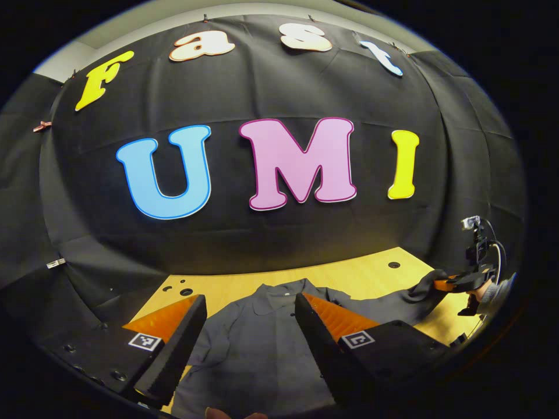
Prompt: Checking: how far is the garment @ (249,343) from my camera right now, in m? Leave out the unit.
Response: 0.367

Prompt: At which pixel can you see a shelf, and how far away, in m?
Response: Not in the image

Prompt: Give me the range from the camera to the spot at (348,144). Answer in m. Leave out the unit.
Response: 0.549

